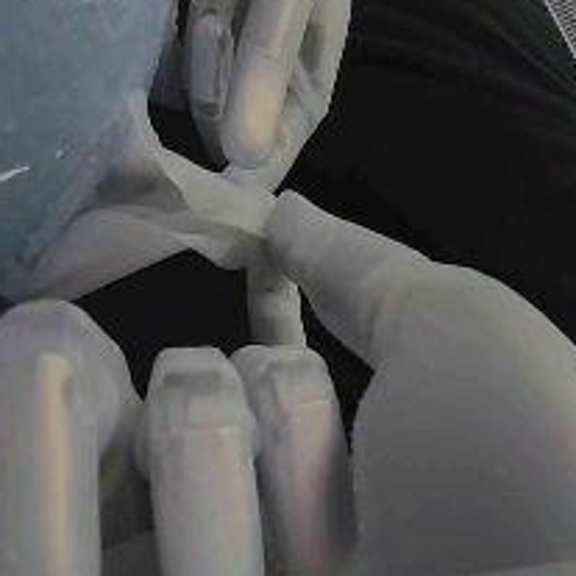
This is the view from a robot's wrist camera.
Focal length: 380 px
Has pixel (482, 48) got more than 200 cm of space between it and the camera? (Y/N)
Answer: N
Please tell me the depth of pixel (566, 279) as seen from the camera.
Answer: 84.3 cm
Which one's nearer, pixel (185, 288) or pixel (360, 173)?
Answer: Pixel (185, 288)
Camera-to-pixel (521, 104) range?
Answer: 100.3 cm
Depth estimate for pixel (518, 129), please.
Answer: 96.4 cm
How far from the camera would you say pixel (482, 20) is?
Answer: 108.5 cm
